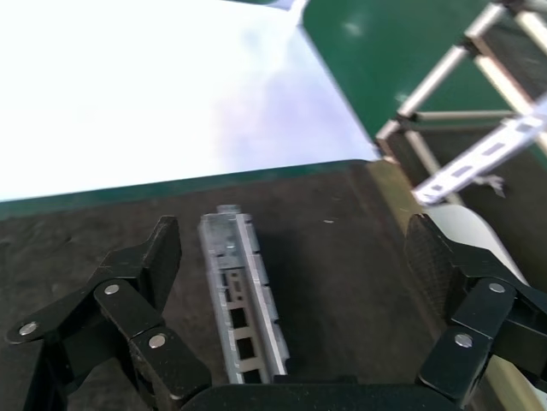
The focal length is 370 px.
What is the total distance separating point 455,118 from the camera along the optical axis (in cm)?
128.6

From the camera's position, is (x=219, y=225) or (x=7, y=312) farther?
(x=219, y=225)

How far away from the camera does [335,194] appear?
0.351 metres

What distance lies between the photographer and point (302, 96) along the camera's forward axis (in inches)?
23.77

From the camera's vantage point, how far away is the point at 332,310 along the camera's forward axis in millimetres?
286

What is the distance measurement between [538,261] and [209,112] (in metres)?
1.198

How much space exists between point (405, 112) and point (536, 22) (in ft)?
1.358

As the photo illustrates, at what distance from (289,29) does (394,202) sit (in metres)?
0.431

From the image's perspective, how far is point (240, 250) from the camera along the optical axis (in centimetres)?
26.8

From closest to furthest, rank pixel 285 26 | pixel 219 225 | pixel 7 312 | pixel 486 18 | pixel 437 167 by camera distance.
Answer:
pixel 7 312 → pixel 219 225 → pixel 285 26 → pixel 486 18 → pixel 437 167

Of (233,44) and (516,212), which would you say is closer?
(233,44)

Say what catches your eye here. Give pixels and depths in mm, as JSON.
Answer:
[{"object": "black container", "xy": [335, 223], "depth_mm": 333}]

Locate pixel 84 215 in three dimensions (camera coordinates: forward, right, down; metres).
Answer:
(0.252, -0.129, 0.007)

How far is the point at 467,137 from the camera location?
134.8 centimetres

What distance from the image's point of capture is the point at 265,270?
0.281 meters

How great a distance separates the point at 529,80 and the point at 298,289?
860 mm

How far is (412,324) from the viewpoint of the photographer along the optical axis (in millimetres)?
306

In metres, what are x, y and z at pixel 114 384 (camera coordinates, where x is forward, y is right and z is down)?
(0.206, -0.090, 0.101)
